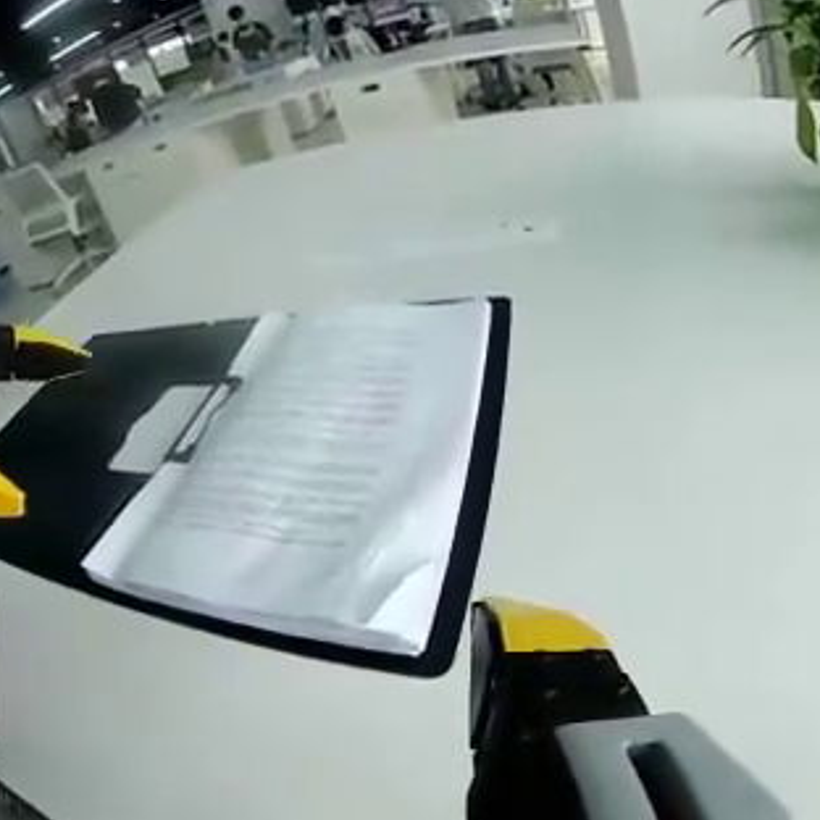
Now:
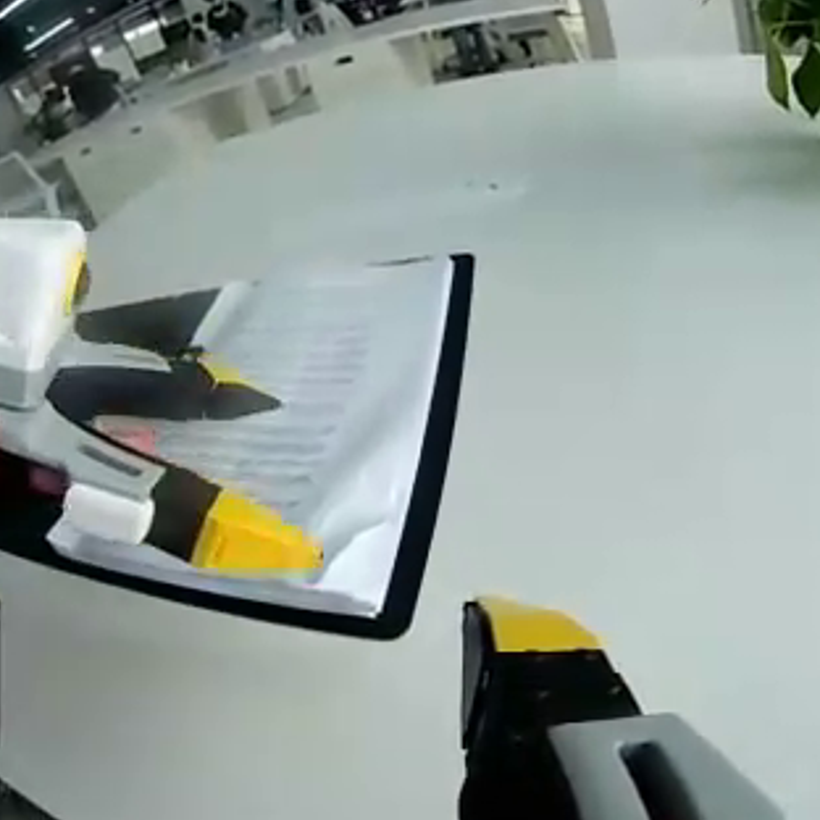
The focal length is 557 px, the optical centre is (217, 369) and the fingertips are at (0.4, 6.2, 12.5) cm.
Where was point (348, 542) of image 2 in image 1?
[396, 583]
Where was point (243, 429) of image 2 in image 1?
[286, 466]
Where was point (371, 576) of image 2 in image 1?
[416, 616]
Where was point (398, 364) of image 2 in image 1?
[439, 405]
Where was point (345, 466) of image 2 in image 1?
[390, 507]
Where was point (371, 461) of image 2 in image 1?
[416, 502]
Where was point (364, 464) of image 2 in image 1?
[409, 506]
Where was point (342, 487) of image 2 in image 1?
[389, 528]
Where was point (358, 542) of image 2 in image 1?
[406, 583]
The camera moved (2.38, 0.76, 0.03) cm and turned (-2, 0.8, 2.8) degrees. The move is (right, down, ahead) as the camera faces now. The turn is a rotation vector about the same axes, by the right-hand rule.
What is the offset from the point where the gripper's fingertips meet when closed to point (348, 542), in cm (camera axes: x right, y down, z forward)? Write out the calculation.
In image 1: (396, 583)
Lens distortion: too large to triangulate
Depth by eye: about 24.3 cm
Right of the camera: about 6.0 cm
Down from the camera: about 8.0 cm
Offset = (right, down, depth) - fingertips = (6.0, 8.0, 24.3) - (0.4, 6.2, 12.5) = (5.6, 1.8, 11.8) cm
Between the fingers? no
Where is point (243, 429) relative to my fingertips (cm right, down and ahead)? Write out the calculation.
In image 1: (286, 466)
Lens distortion: small
Without the rotation = (286, 466) rotated by (2, -0.8, -2.8) degrees = (282, 443)
Shift in x = 282 - 243 = 39 px
Pixels from centre = 282 - 217 = 65 px
Depth = (focal length * move right - pixels from centre * move ahead) / shift = (557 * 2.38 - 65 * 0.03) / 39 = (1325.66 - 1.95) / 39 = 1323.71 / 39 = 33.9 cm
Right of the camera = (x - centre x) * depth / focal length = (243 - 217) * 33.9 / 557 = 1.6 cm
Down from the camera = (y - centre y) * depth / focal length = (429 - 369) * 33.9 / 557 = 3.7 cm
Offset = (right, down, depth) - fingertips = (1.6, 3.7, 33.9) - (0.4, 6.2, 12.5) = (1.2, -2.5, 21.4) cm
Between the fingers? no
